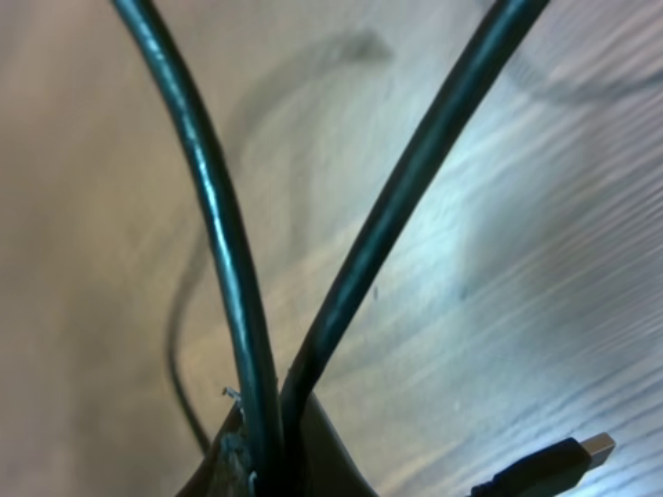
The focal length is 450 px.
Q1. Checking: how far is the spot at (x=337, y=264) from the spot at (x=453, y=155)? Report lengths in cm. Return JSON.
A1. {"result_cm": 11.0}

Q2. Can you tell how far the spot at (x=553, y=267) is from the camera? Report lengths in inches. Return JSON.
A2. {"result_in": 11.4}

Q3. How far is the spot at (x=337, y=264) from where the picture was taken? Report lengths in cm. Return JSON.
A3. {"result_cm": 33.6}

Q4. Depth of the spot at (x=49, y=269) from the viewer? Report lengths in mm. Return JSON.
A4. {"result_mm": 445}

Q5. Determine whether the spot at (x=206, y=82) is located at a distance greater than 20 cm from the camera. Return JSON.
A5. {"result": true}

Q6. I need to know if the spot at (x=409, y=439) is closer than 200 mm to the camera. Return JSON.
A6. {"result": false}

